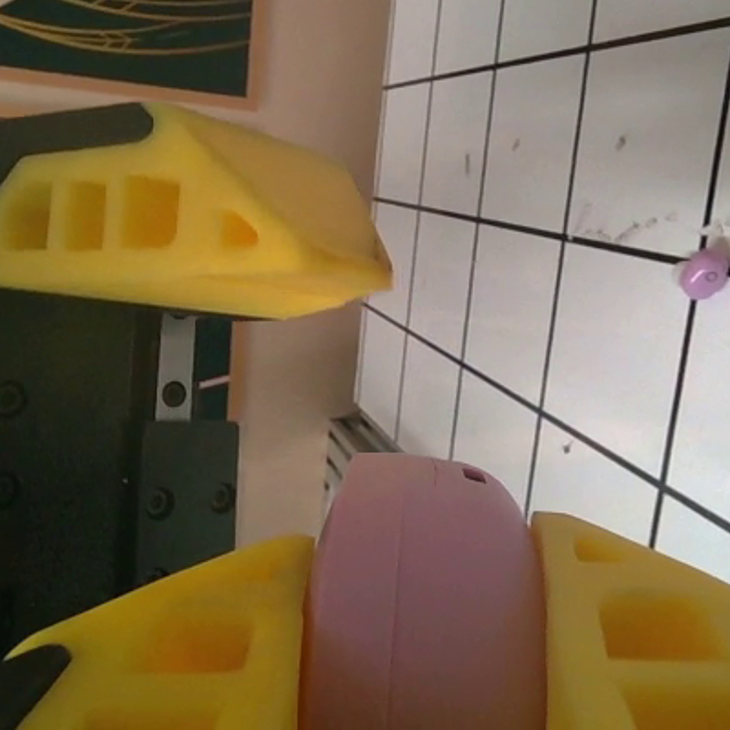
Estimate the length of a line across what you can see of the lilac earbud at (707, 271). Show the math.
Actual size ≈ 2.2 cm
Opposite edges: (687, 292), (725, 253)
Size in pixels = √((725 - 687)² + (292 - 253)²) = 54 px
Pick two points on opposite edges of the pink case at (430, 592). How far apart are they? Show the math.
Actual size ≈ 2.3 cm
Opposite edges: (309, 592), (542, 592)
Size in pixels = 542 - 309 = 233 px
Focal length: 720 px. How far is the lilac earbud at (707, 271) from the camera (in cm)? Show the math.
Depth = focal length · actual size / size in pixels = 720 · 2.2 / 54 = 29.3 cm
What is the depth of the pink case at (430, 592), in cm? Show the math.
Depth = focal length · actual size / size in pixels = 720 · 2.3 / 233 = 7.1 cm
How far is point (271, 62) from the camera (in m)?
0.689
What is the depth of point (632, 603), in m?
0.070
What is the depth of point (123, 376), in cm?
14.2
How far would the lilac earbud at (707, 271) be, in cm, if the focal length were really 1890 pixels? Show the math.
Depth = focal length · actual size / size in pixels = 1890 · 2.2 / 54 = 77.0 cm
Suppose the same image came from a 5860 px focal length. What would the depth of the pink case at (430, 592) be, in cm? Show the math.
Depth = focal length · actual size / size in pixels = 5860 · 2.3 / 233 = 57.8 cm
